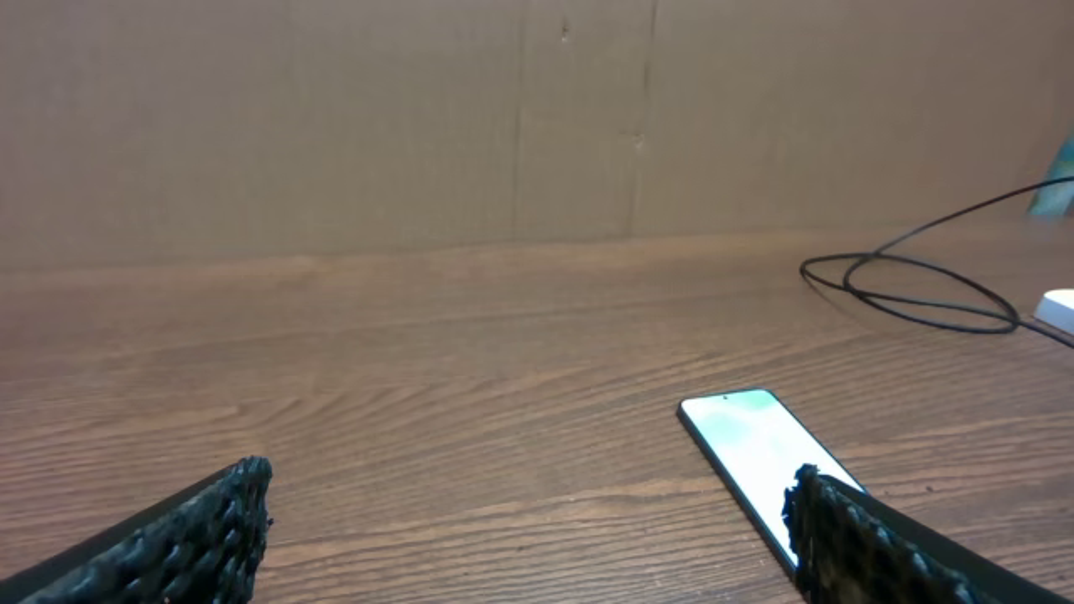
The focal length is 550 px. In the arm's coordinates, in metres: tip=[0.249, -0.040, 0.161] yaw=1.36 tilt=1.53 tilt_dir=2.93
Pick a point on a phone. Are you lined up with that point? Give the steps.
Phone: at (755, 442)
Spot straight below the gripper: below the image
Error right in the image: about 0.153 m
Error up in the image: about 0.199 m
Image right, in the arm's axes = (cos(yaw), sin(yaw)) = (cos(1.36), sin(1.36)) = (0.209, 0.978)
Image up, in the arm's axes = (-sin(yaw), cos(yaw)) = (-0.978, 0.209)
Move = error right * image right + error up * image up = 0.153 * (0.209, 0.978) + 0.199 * (-0.978, 0.209) = (-0.163, 0.191) m
Goal = tip + move = (0.249, -0.040) + (-0.163, 0.191) = (0.086, 0.151) m
Distance to move = sqrt((-0.163)^2 + 0.191^2) = 0.251 m
Lined up (within 0.02 m)? 0.251 >= 0.02, so no
